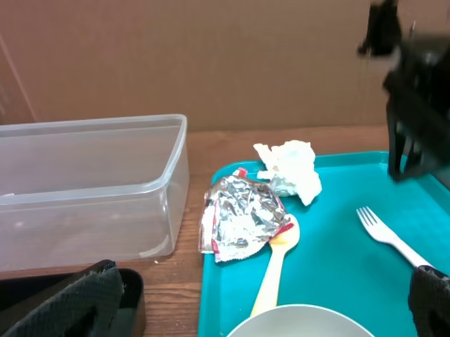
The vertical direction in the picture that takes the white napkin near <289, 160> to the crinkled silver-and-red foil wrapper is down.
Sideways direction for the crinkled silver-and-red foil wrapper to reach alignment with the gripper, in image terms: right.
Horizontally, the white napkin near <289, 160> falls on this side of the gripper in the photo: right
